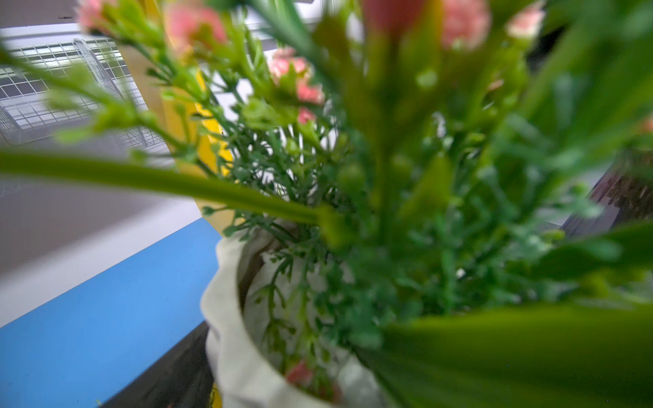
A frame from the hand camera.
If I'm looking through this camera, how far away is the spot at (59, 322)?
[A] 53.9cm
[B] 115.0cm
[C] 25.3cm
C

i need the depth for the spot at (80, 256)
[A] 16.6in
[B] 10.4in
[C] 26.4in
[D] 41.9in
A

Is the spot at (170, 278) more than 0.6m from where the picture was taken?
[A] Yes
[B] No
B

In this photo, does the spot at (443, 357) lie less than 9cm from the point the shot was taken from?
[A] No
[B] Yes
B

